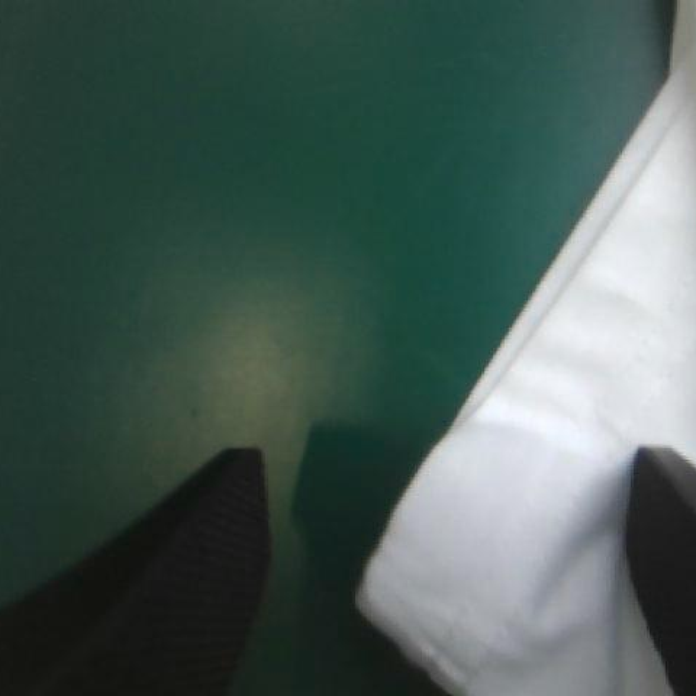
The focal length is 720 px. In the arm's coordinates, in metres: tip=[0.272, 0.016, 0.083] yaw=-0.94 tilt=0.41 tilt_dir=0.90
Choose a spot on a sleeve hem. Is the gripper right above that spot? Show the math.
Sleeve hem: pixel (469, 582)
Going straight down, the gripper lands at: (461, 491)
Error right in the image ≈ 0.001 m
Error up in the image ≈ -0.016 m
Image right, in the arm's axes = (cos(yaw), sin(yaw)) = (cos(-0.94), sin(-0.94)) = (0.590, -0.808)
Image up, in the arm's axes = (-sin(yaw), cos(yaw)) = (0.808, 0.590)
Move = error right × image right + error up × image up = 0.001 × (0.590, -0.808) + (-0.016) × (0.808, 0.590) = (-0.012, -0.010) m
New position = tip + move = (0.272, 0.016) + (-0.012, -0.010) = (0.260, 0.006) m
Distance to move = √((-0.012)² + (-0.010)²) = 0.016 m
Lined up (within 0.02 m)? 0.016 < 0.02, so yes
